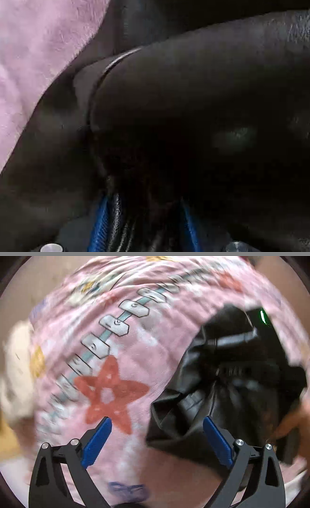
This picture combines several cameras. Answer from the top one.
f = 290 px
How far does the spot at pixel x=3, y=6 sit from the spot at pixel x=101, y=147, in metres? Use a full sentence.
The distance of the spot at pixel x=101, y=147 from the spot at pixel x=3, y=6 is about 0.106 m.
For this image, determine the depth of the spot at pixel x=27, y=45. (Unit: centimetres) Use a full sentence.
The distance between the lens and the spot at pixel x=27, y=45 is 13.9 cm.
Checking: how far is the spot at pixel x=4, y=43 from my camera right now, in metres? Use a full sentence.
In camera coordinates, the spot at pixel x=4, y=43 has a depth of 0.143 m.
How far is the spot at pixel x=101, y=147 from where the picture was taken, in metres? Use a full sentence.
The distance between the lens and the spot at pixel x=101, y=147 is 0.104 m.
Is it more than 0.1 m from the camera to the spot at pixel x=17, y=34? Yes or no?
Yes
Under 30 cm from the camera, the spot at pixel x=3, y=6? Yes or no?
Yes
